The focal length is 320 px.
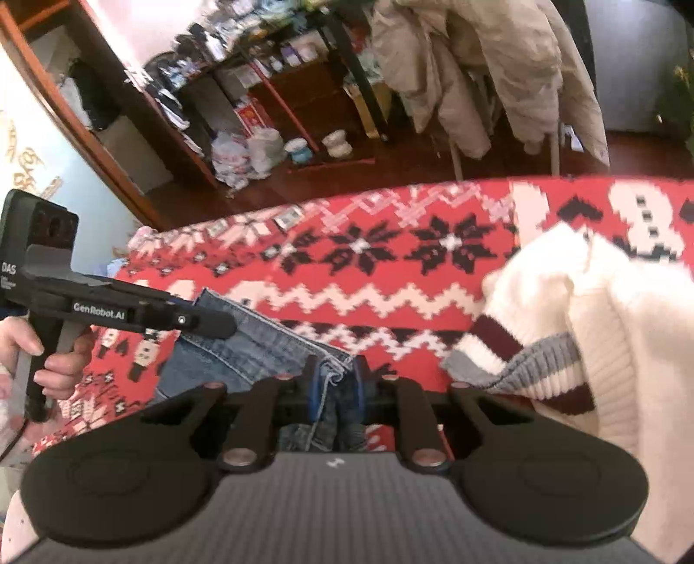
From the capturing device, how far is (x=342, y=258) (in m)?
0.286

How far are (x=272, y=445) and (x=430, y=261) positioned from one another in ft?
0.675

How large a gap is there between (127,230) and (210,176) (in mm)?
663

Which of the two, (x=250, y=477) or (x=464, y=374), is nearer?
(x=250, y=477)

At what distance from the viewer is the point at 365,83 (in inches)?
44.65

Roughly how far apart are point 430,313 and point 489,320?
0.050m

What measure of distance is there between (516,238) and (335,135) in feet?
4.701

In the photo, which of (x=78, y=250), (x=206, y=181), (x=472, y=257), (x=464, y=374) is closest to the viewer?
(x=464, y=374)

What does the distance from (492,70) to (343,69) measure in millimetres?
948

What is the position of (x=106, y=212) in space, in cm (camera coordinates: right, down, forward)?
(-123.7, -39.9, 140.2)

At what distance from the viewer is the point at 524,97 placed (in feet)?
1.823

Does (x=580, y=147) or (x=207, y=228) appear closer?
(x=207, y=228)

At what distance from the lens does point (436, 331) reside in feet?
0.667

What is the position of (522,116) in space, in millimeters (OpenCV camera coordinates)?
(465, -421, 620)

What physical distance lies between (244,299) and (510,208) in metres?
0.259

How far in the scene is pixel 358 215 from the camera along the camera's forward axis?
1.035ft

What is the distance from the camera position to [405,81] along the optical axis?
71.8 centimetres

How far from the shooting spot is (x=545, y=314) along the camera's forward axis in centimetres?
14.6

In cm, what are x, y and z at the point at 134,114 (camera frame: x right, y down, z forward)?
(-168.9, -145.2, 205.1)

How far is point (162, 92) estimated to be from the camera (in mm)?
1452

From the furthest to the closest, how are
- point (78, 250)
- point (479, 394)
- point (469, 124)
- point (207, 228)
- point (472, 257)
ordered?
point (78, 250), point (469, 124), point (207, 228), point (472, 257), point (479, 394)

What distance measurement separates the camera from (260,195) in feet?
5.311

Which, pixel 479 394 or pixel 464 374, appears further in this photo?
pixel 464 374
